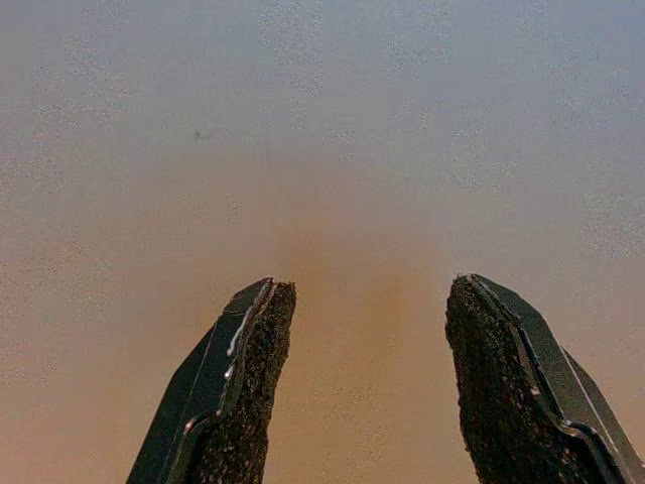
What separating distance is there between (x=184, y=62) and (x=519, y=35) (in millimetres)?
105

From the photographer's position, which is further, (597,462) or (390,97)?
(390,97)

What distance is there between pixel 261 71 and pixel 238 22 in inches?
0.62

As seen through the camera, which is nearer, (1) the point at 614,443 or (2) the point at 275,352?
(1) the point at 614,443

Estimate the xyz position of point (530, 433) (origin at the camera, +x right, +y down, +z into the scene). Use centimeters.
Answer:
(3.4, 3.2, 6.7)

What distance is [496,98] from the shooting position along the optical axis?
12.8 cm

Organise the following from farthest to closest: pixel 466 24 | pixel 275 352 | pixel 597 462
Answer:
1. pixel 466 24
2. pixel 275 352
3. pixel 597 462

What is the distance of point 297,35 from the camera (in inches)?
4.99

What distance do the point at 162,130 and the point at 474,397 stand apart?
0.117 meters

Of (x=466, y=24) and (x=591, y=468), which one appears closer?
(x=591, y=468)

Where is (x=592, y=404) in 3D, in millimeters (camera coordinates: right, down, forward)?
(43, 26, 66)

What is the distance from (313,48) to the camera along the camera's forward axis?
12.8 cm

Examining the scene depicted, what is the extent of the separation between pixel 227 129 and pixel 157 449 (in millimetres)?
95

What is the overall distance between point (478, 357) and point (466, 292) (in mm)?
18

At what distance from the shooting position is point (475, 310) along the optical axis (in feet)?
0.295

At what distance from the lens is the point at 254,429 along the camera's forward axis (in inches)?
3.16

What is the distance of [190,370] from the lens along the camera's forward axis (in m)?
0.073

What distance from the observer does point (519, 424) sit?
0.069m

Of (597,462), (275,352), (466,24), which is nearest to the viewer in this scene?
(597,462)

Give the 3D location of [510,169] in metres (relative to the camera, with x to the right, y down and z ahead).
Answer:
(0.059, -0.023, 0.130)

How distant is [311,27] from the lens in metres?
0.126

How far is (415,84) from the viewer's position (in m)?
0.127

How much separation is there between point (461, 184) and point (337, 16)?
64 mm
